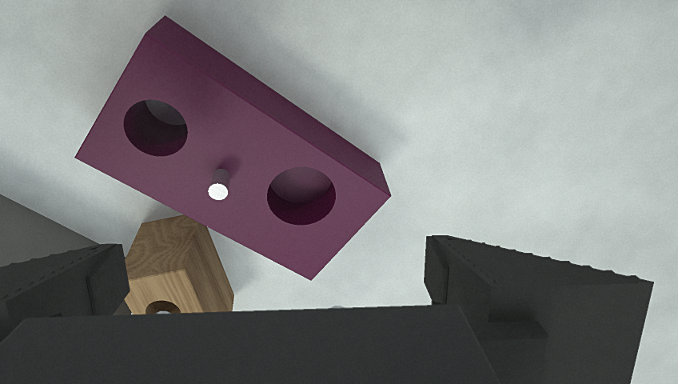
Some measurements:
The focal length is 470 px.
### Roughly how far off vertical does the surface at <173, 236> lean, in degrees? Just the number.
0

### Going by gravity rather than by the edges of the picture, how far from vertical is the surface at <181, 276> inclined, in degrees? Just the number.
89

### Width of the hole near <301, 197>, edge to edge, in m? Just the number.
0.03

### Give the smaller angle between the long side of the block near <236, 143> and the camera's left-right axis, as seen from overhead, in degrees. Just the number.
38

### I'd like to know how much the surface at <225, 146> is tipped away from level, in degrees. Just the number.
0

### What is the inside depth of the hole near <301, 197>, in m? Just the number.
0.02

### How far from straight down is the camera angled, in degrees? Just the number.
32

